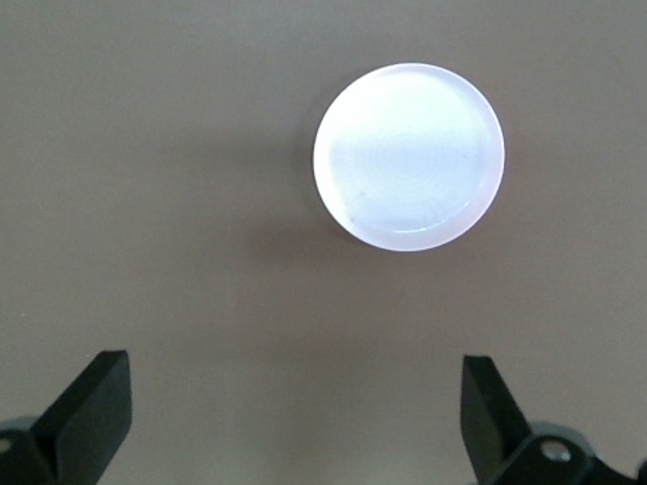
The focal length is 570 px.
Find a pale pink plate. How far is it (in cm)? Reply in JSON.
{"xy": [411, 155], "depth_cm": 56.1}
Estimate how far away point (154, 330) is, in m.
0.60
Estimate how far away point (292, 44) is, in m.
0.54
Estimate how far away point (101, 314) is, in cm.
59.0
